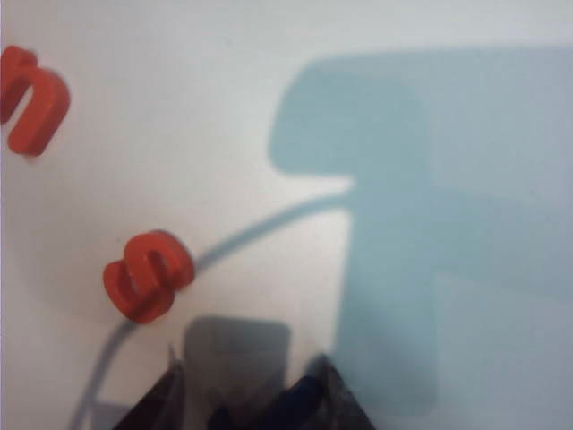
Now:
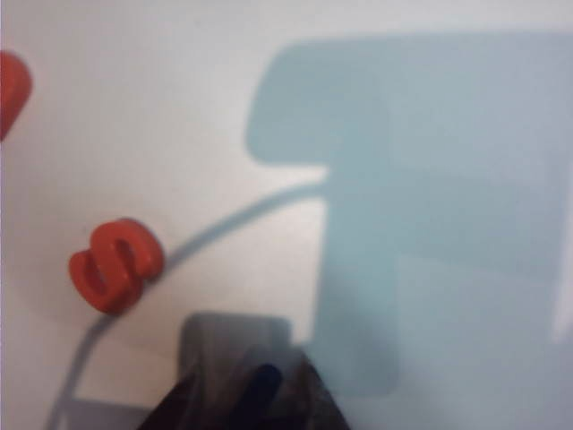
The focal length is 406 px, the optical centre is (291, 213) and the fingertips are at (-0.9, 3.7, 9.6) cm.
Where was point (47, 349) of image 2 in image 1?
[75, 353]
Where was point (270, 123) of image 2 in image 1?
[294, 136]
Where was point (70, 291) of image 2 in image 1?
[102, 299]
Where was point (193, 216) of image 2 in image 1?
[220, 225]
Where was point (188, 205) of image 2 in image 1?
[217, 217]
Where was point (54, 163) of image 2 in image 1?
[91, 175]
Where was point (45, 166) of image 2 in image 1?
[82, 177]
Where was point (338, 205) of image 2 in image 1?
[363, 217]
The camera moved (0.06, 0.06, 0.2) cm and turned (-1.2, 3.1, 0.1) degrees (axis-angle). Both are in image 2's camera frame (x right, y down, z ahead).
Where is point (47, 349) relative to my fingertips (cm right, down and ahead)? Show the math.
In image 1: (75, 353)
Lens distortion: small
With the camera's turn undone = (75, 353) rotated by (1.2, -3.1, -0.1) degrees = (48, 348)
Disparity in x = 48 - 47 = 1 px, too small to triangulate
Estimated depth: about 11.7 cm
Right of the camera = (x - centre x) * depth / focal length = (47 - 291) * 11.7 / 406 = -7.0 cm
Down from the camera = (y - centre y) * depth / focal length = (349 - 213) * 11.7 / 406 = 3.9 cm
From the fingertips = (right, down, depth) - fingertips = (-7.0, 3.9, 11.7) - (-0.9, 3.7, 9.6) = (-6.1, 0.2, 2.1) cm
Would the fingertips close on that exact spot? no
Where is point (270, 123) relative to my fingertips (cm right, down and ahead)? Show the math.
In image 1: (294, 136)
Lens distortion: small
With the camera's turn undone = (294, 136) rotated by (1.2, -3.1, -0.1) degrees = (272, 127)
Disparity in y = 127 - 123 = 4 px, too small to triangulate
Estimated depth: about 9.7 cm
Right of the camera = (x - centre x) * depth / focal length = (270 - 291) * 9.7 / 406 = -0.5 cm
Down from the camera = (y - centre y) * depth / focal length = (123 - 213) * 9.7 / 406 = -2.2 cm
From the fingertips = (right, down, depth) - fingertips = (-0.5, -2.2, 9.7) - (-0.9, 3.7, 9.6) = (0.4, -5.9, 0.1) cm
Would the fingertips close on that exact spot? no
